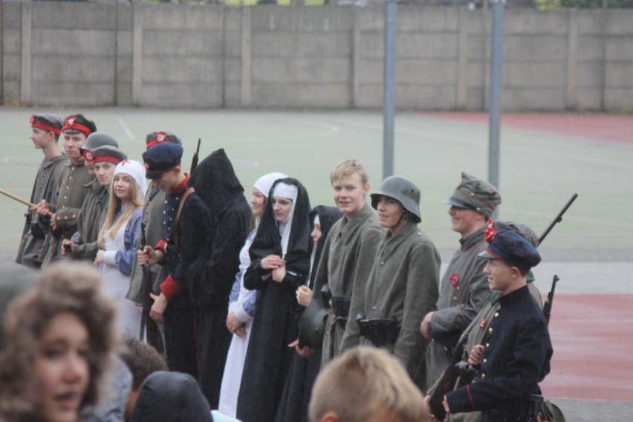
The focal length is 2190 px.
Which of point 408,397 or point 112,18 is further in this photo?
point 112,18

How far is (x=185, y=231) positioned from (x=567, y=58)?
61.8m

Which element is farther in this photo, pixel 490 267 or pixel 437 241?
pixel 437 241

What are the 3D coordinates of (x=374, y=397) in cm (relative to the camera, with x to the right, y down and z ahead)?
(14, 44, 519)

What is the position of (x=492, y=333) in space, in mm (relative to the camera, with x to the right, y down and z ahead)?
(822, 570, 10203)

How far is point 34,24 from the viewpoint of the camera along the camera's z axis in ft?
234

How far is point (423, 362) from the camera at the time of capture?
12195mm

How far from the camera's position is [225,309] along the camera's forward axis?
49.8 ft

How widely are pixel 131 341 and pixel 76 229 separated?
10.1 meters

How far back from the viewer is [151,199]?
50.9 ft

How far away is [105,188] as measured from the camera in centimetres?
1680

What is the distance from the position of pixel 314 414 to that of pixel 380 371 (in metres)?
0.22

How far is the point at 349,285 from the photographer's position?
13.0 m

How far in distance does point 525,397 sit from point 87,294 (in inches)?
242

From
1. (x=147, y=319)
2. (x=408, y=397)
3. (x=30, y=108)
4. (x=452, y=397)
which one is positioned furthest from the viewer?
(x=30, y=108)

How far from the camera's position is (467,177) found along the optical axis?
12.1 metres

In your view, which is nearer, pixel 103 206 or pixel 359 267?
pixel 359 267

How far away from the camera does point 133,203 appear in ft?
52.5

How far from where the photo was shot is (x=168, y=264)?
15.0m

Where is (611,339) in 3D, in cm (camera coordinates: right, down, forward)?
(277, 121, 2055)

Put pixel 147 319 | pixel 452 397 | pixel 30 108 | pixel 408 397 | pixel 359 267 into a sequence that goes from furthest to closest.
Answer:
1. pixel 30 108
2. pixel 147 319
3. pixel 359 267
4. pixel 452 397
5. pixel 408 397

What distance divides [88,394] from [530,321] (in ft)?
19.8

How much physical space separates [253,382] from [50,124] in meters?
5.24
